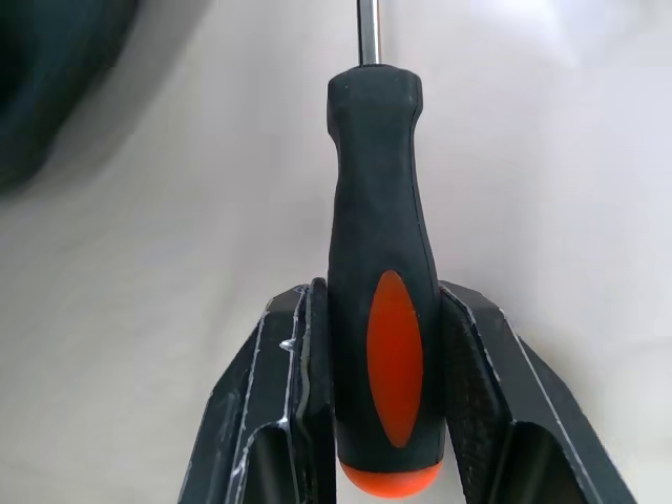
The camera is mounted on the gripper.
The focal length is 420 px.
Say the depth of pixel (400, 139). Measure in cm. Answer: Roughly 8.6 centimetres.
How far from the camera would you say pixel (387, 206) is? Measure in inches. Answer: About 3.2 inches.
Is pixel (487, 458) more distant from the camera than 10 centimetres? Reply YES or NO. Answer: NO
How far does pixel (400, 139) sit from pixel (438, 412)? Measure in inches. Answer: Around 2.2 inches.
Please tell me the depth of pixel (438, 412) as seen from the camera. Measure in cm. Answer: I'd estimate 8.0 centimetres.
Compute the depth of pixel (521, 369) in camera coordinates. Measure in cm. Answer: Roughly 6.2 centimetres.
